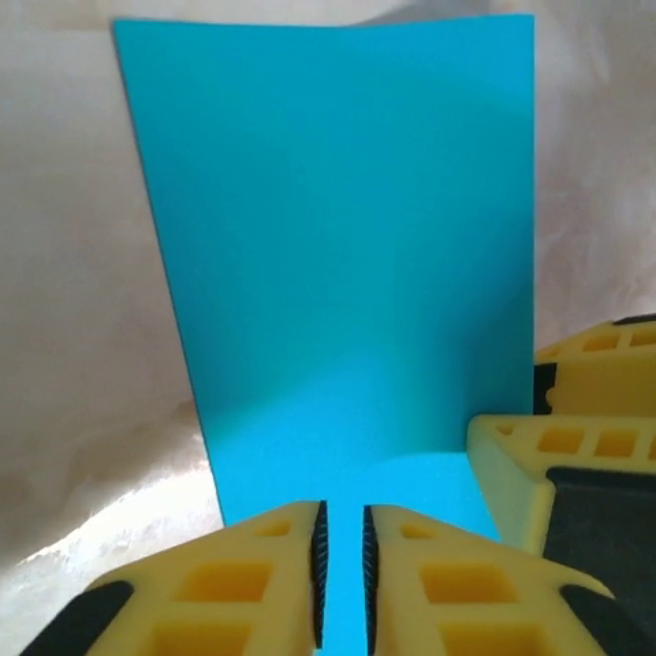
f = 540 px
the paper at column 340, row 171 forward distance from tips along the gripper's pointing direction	0.048 m
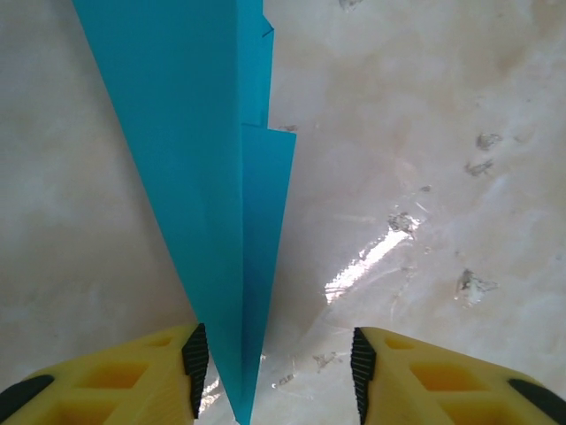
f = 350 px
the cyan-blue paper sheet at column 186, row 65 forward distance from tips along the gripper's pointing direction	0.032 m
